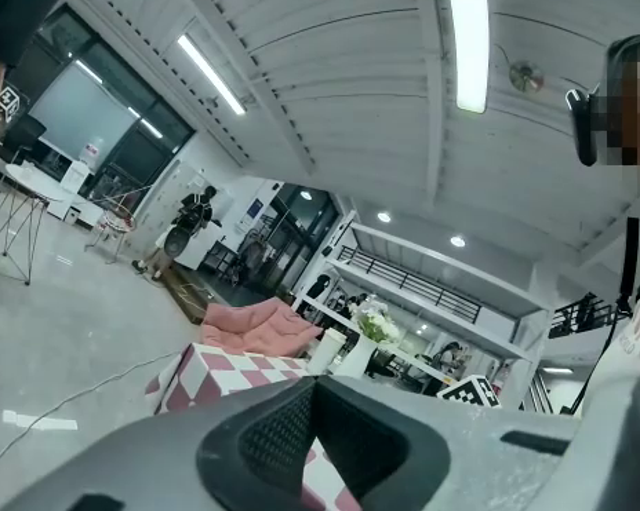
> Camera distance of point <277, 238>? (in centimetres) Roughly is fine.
It's roughly 625 centimetres from the lens.
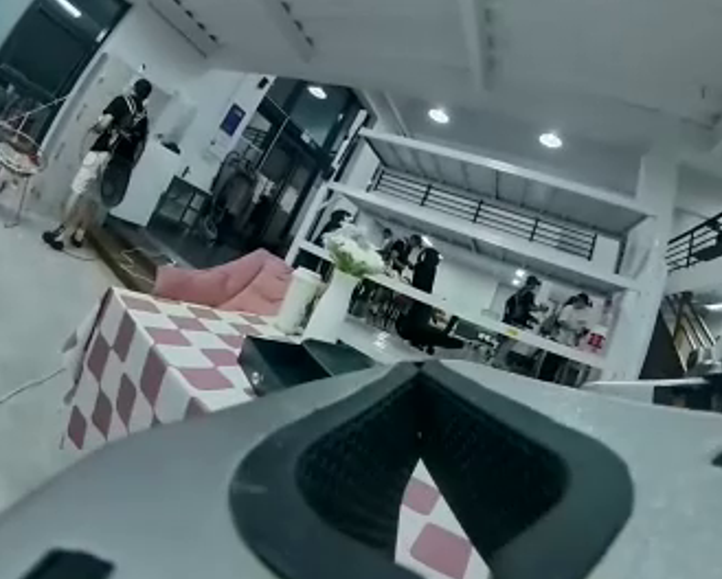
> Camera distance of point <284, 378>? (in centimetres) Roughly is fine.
It's roughly 70 centimetres from the lens.
